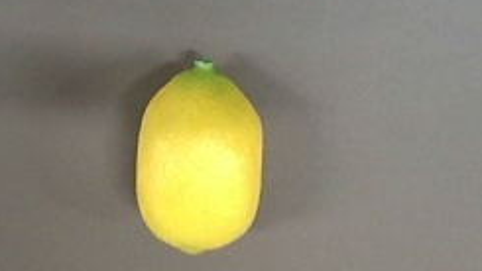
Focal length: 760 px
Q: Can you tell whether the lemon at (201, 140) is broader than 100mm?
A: no
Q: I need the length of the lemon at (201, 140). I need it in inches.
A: 3.5in
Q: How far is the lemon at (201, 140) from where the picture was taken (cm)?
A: 33.4cm
